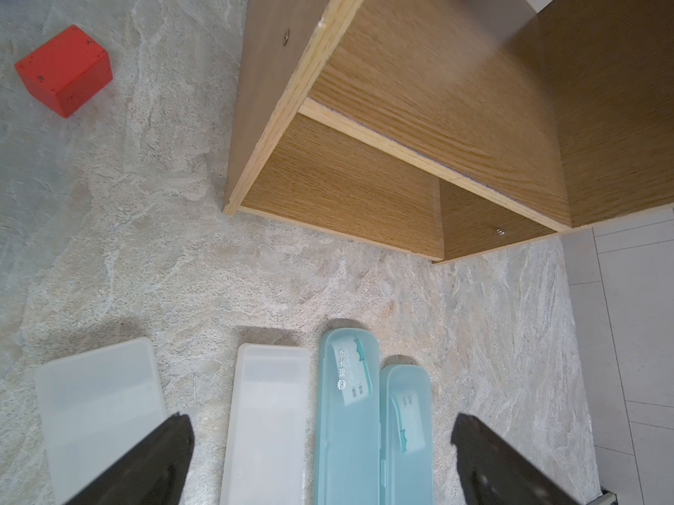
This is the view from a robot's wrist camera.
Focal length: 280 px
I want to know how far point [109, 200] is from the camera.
About 0.23 metres.
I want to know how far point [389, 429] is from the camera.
About 0.32 metres.
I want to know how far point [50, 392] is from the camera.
About 0.17 metres.
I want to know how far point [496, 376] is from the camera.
About 0.47 metres.
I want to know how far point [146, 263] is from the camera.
About 0.24 metres.
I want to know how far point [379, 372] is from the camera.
About 0.33 metres.
